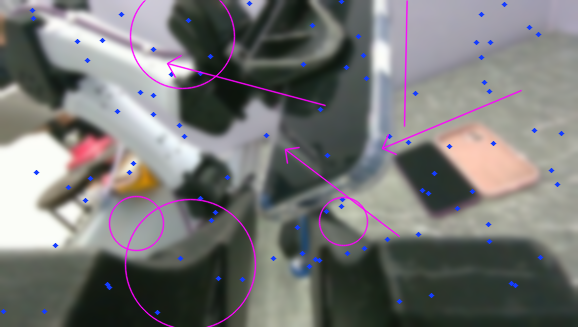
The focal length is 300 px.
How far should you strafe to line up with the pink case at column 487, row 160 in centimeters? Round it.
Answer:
29 cm to the right.
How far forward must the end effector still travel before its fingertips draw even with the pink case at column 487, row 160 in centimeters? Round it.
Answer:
20 cm.
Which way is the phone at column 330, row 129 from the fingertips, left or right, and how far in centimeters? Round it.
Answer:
2 cm to the right.
